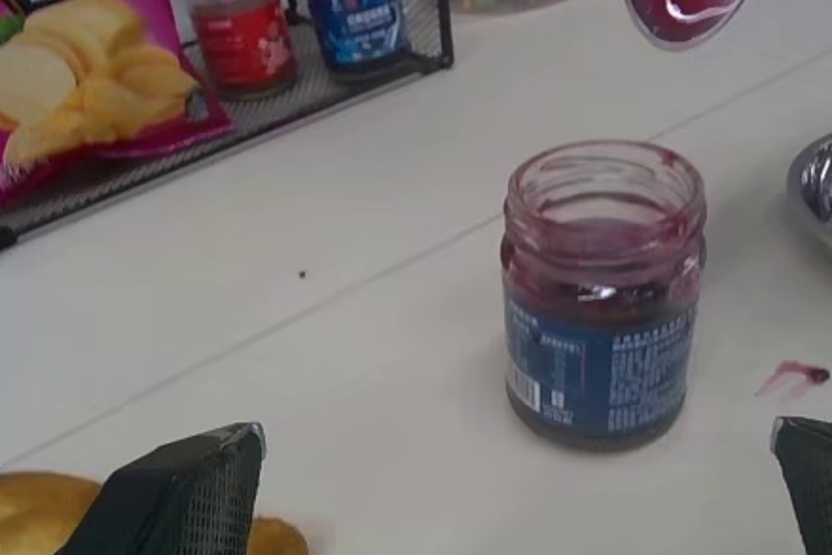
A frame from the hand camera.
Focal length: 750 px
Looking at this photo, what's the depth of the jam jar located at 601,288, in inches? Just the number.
7.5

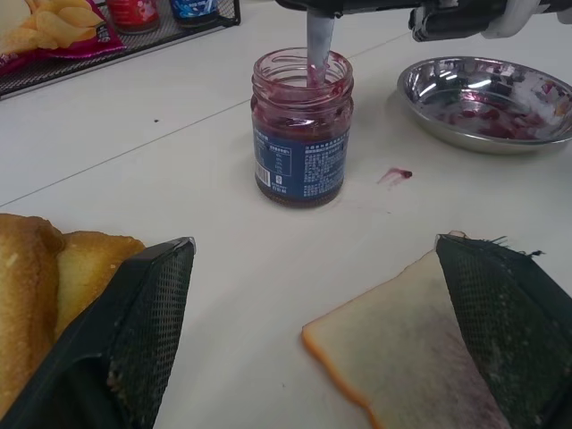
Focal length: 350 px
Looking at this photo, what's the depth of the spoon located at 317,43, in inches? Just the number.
7.1

